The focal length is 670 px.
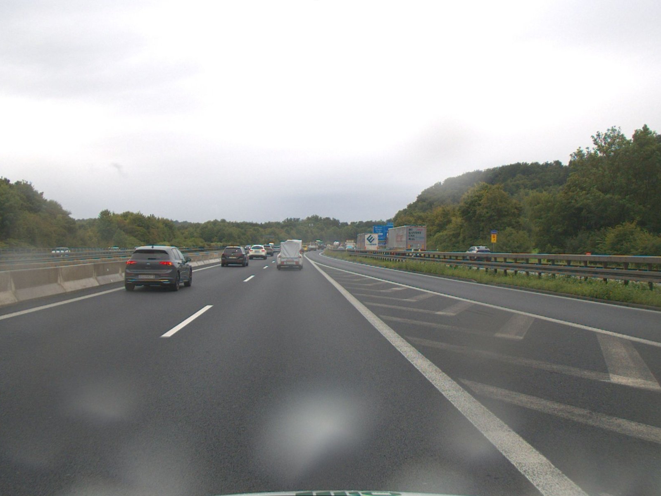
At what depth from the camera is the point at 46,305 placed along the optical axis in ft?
54.0

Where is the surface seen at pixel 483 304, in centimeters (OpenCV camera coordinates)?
(424, 148, 1865)

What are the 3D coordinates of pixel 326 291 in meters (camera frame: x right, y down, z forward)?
(-0.16, 1.44, 23.35)

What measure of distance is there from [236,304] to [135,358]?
337 inches

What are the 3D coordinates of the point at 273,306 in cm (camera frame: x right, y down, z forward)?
(-146, 144, 1716)

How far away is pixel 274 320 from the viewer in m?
13.8

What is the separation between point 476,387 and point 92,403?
400 centimetres

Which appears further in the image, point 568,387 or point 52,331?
point 52,331

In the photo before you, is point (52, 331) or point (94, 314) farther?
point (94, 314)

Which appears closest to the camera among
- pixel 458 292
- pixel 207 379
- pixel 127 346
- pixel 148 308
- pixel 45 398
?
pixel 45 398

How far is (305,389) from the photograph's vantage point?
7229 millimetres

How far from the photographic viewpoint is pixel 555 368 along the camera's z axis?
8636 mm

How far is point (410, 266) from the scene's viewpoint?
47182 millimetres

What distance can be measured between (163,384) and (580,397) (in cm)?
447

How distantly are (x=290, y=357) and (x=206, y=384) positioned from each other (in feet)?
6.61

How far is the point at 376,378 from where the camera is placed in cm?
784

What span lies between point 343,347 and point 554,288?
1659 centimetres

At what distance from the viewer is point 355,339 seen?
11.2 metres

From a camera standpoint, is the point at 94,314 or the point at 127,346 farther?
the point at 94,314

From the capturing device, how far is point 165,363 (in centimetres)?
865

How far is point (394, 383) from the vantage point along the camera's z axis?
7477 mm

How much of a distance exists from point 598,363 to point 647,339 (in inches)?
122

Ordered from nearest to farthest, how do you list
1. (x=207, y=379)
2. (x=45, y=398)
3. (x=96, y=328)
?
1. (x=45, y=398)
2. (x=207, y=379)
3. (x=96, y=328)
